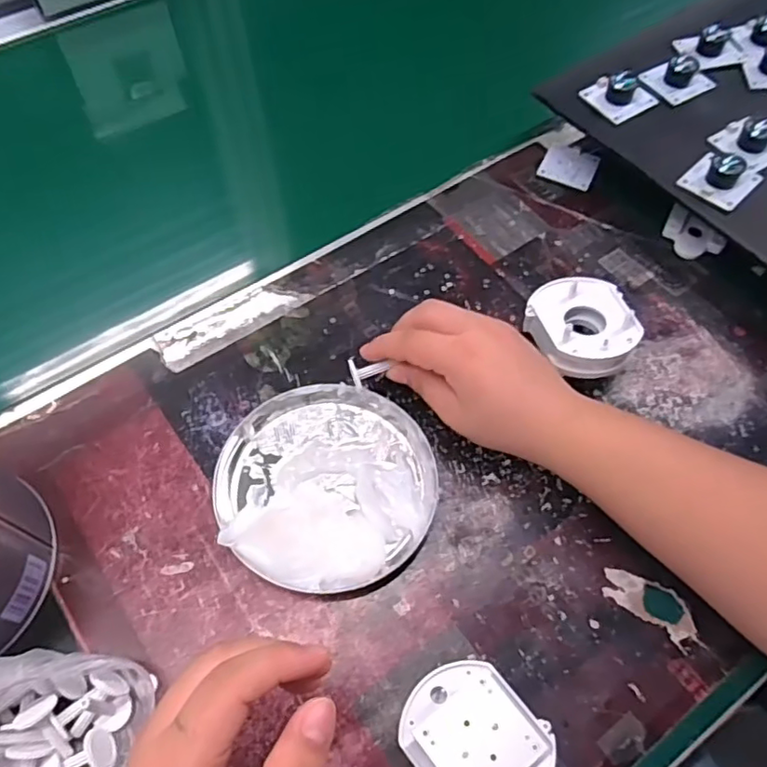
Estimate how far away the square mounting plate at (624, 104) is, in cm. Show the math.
Endpoints: (578, 95), (658, 101)
Actual span ≈ 6.1 cm
Apparent span = √((658 - 578)² + (101 - 95)²) = 80 px
Focal length ≈ 580 px
Distance = focal length × actual span / apparent span = 580 × 6.1 / 80 = 44.2 cm
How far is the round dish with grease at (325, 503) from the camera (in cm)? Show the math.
Endpoints: (211, 489), (440, 489)
Actual span ≈ 13.4 cm
Apparent span = 440 - 211 = 229 px
Distance = focal length × actual span / apparent span = 580 × 13.4 / 229 = 33.9 cm
